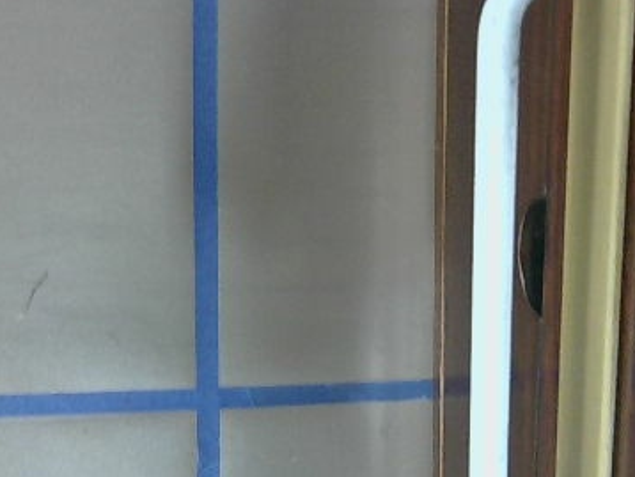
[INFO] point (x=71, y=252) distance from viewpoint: 13.9 inches
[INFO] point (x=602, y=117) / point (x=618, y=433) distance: 3.3 inches
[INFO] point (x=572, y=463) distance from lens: 9.1 inches
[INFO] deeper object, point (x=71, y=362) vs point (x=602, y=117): point (x=71, y=362)
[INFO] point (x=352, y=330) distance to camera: 14.9 inches
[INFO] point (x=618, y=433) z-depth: 8.4 inches
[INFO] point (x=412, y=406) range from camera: 15.3 inches
